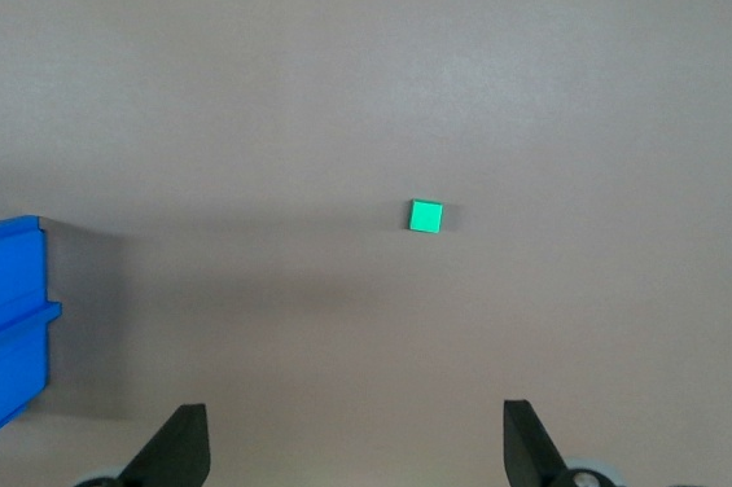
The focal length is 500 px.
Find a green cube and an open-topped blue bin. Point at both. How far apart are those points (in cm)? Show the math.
Green cube: pixel (425, 218), depth ≈ 61.0 cm
Open-topped blue bin: pixel (7, 305), depth ≈ 59.2 cm
Offset in the image plane ≈ 51.0 cm
Depth offset = 61.0 - 59.2 = 1.8 cm
Total distance = sqrt(offset in the image plane^2 + depth offset^2) = sqrt(51.0^2 + 1.8^2) = 51.0 cm
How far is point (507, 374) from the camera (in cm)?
68.1
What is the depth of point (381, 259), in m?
0.65
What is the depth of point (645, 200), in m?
0.64
